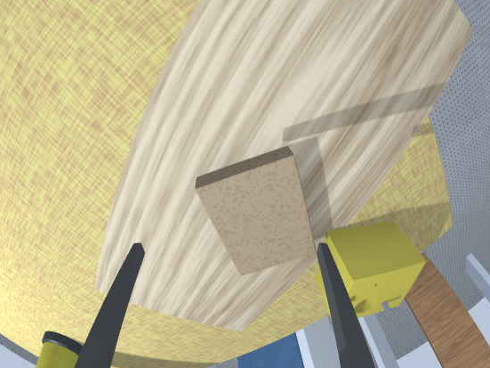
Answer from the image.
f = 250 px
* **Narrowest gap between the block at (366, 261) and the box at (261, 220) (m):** 0.015
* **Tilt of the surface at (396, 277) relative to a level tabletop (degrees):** 0
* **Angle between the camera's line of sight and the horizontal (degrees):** 60
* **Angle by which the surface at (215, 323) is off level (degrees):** 2
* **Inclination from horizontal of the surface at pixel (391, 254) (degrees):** 90
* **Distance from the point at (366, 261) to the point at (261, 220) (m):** 0.099
